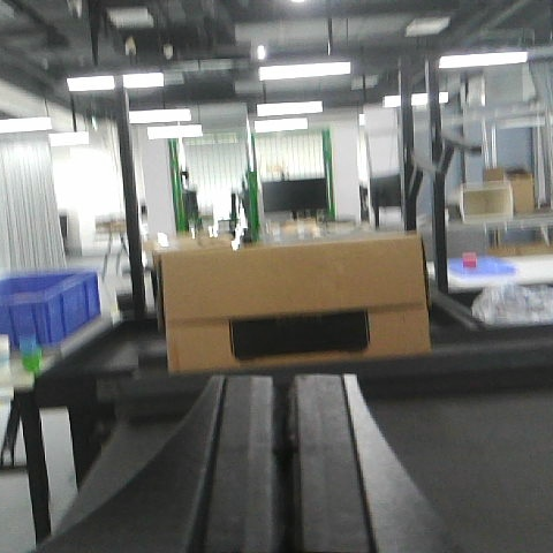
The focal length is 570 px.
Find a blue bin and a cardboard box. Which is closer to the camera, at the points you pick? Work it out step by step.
Blue bin: at (46, 305), depth ≈ 151.2 cm
Cardboard box: at (225, 294), depth ≈ 97.9 cm
Depths: 97.9 < 151.2
Closer: cardboard box
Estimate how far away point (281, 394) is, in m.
0.097
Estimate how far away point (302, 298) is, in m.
0.982
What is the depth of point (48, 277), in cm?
186.9
